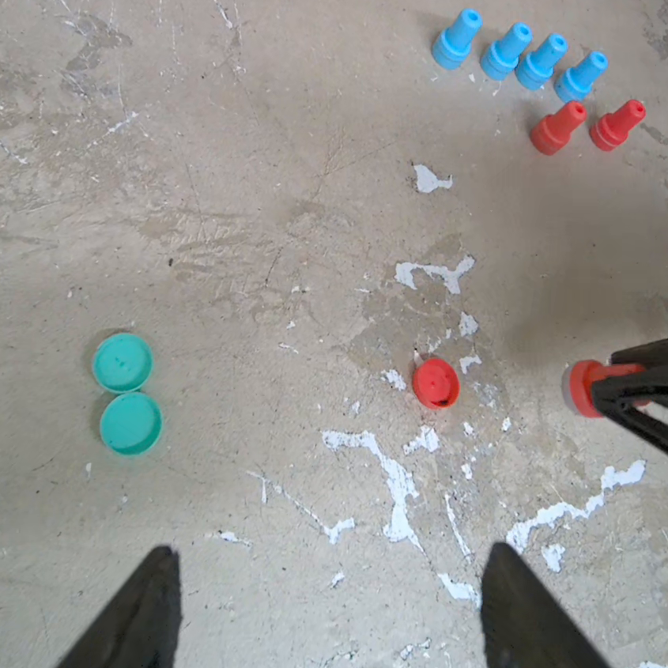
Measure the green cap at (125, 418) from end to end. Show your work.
Actual size: about 2.6 cm
Opposite edges: (110, 403), (153, 445)
Size in the image = sqrt((153 - 110)^2 + (445 - 403)^2) = 60 px
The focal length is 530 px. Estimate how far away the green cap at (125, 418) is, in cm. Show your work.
Distance from the camera = focal length * actual size / size in the image = 530 * 2.6 / 60 = 23.0 cm
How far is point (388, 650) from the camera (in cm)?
24.7
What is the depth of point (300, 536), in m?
0.252
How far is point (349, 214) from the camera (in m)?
0.330
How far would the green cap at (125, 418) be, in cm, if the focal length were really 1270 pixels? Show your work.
Distance from the camera = focal length * actual size / size in the image = 1270 * 2.6 / 60 = 55.0 cm
